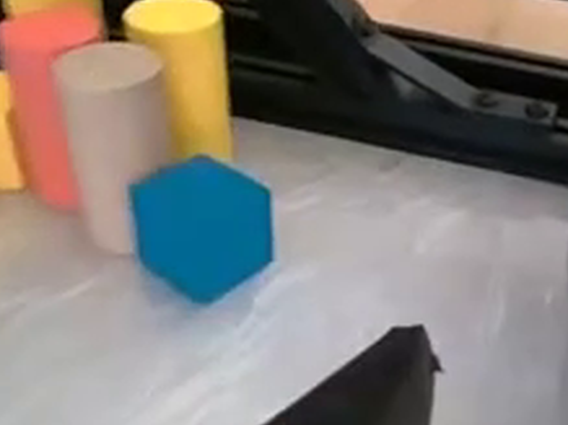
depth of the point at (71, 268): 28.2 centimetres
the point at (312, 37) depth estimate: 32.4 centimetres
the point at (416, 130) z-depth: 32.6 centimetres
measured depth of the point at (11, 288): 27.5 centimetres
